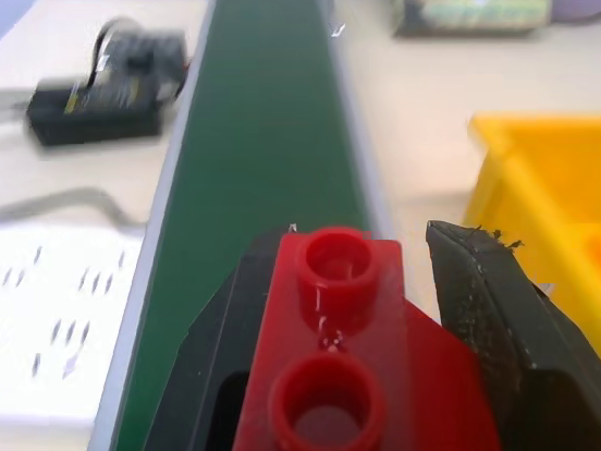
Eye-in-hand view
(1) To grab the red block at (357, 376) from the side while staying clear of the white power strip, approach from its left or right side, camera's view?
a. left b. right
Solution: b.
(2) Using pixel coordinates with the origin at the top-left corner, does the white power strip have a smaller x value than the red block at (357, 376)?
a. no b. yes
Solution: b.
